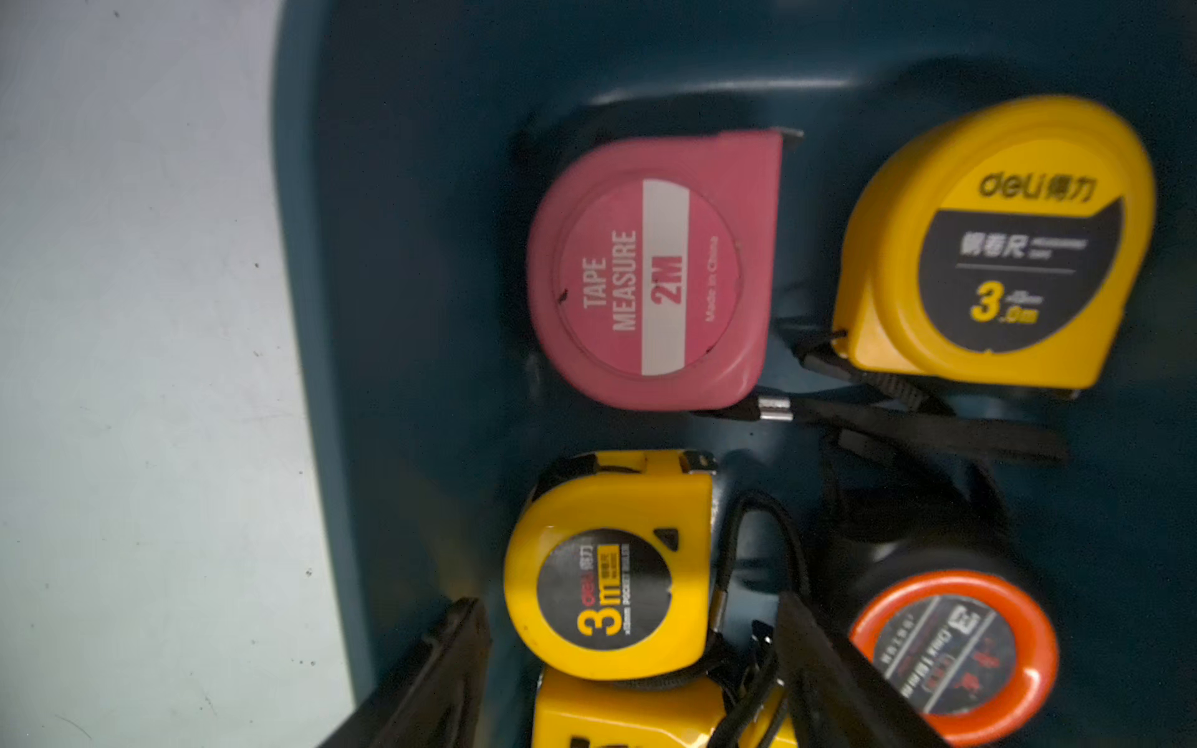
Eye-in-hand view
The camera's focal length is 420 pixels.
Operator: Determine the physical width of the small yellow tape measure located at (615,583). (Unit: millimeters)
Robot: 50 mm
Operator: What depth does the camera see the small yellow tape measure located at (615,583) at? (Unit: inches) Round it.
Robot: 4 in
